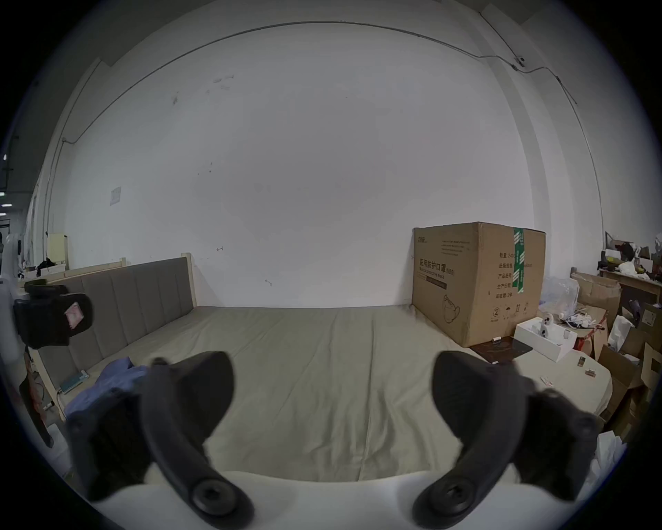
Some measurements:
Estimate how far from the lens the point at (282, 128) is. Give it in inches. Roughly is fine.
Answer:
Maybe 41 inches.
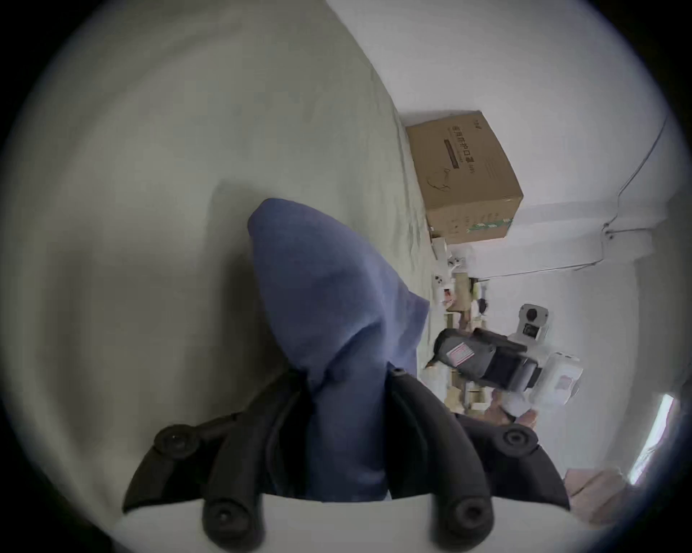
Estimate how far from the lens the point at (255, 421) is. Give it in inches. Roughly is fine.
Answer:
Maybe 2 inches.
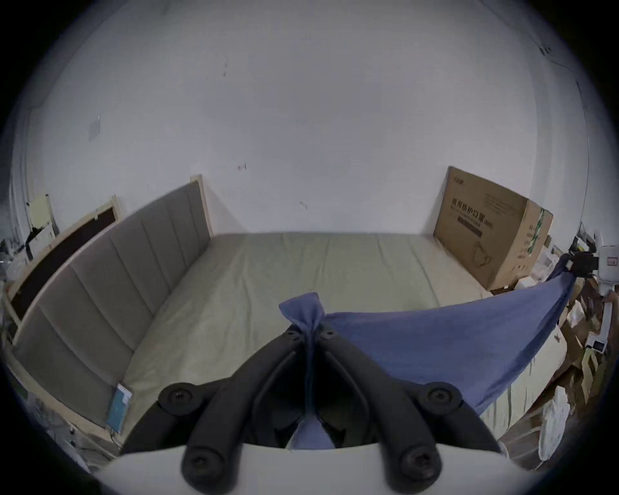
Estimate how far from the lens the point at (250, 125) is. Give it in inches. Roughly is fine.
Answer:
Maybe 30 inches.
